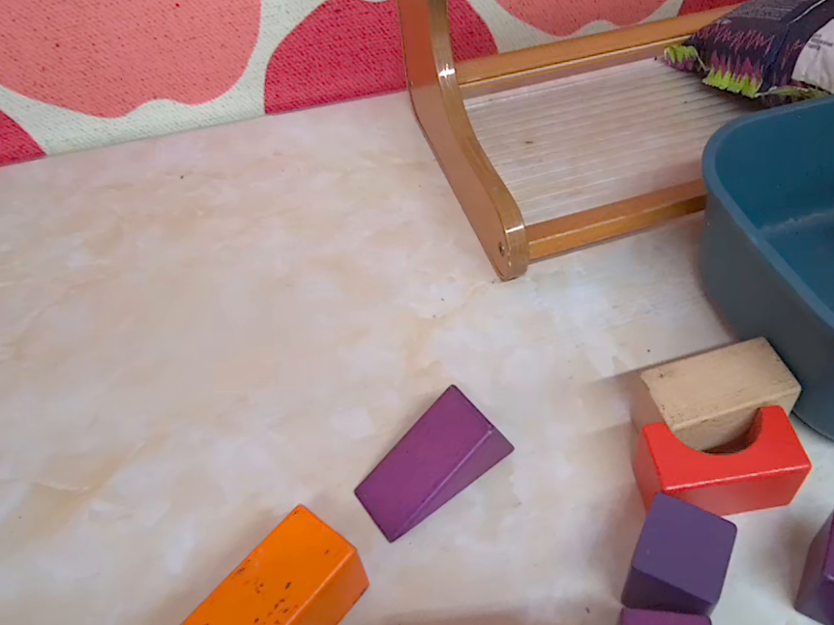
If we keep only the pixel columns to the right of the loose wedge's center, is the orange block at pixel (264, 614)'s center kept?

no

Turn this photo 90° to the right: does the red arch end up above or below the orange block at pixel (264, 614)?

below

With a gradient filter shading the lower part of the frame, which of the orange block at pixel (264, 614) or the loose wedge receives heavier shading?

the orange block

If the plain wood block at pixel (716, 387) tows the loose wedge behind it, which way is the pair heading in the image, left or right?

right

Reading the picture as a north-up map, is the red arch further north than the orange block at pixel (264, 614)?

yes

